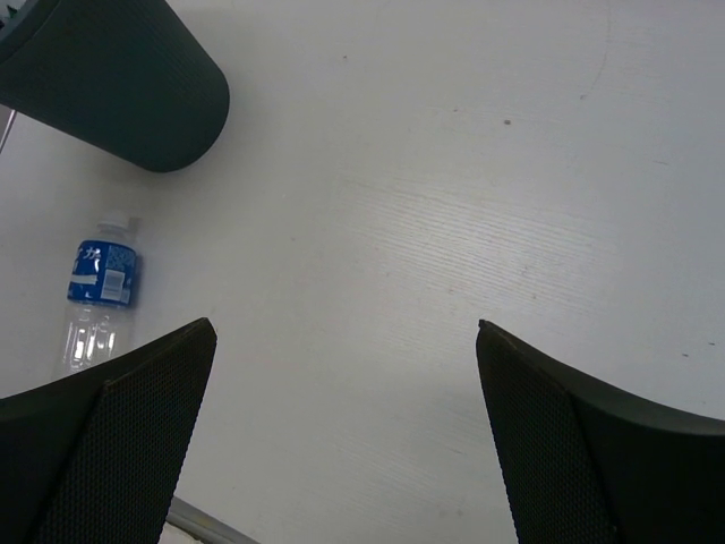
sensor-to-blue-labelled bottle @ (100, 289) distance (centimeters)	49
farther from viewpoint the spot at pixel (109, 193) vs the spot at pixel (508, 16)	spot at pixel (109, 193)
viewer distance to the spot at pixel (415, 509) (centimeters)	41
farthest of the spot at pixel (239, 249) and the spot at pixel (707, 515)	spot at pixel (239, 249)
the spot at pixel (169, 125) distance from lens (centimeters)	48
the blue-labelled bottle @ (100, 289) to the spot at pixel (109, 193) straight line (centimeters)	17
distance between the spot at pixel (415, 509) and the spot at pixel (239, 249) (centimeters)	33
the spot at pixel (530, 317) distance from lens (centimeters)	41
